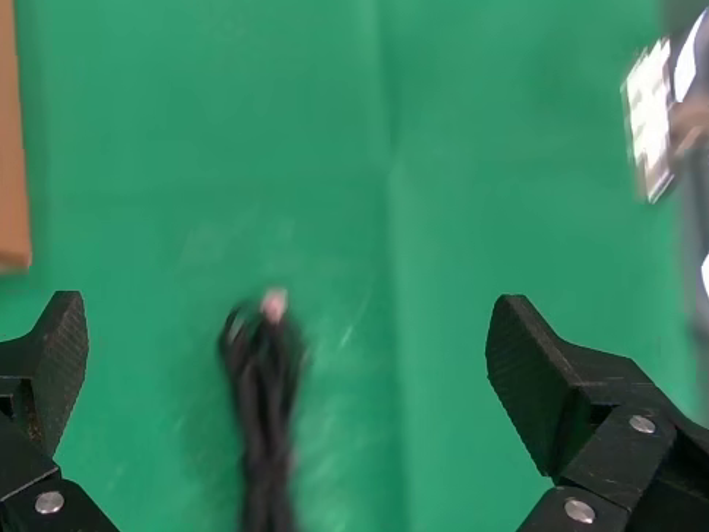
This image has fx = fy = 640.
The distance from the green cloth at 509,135 to the spot at 44,66 is 0.296 m.
The spot at 364,310 lies at a distance from the spot at 85,399 of about 0.178 m.
The distance between the lens and the green cloth at 509,135 is 0.385 m.
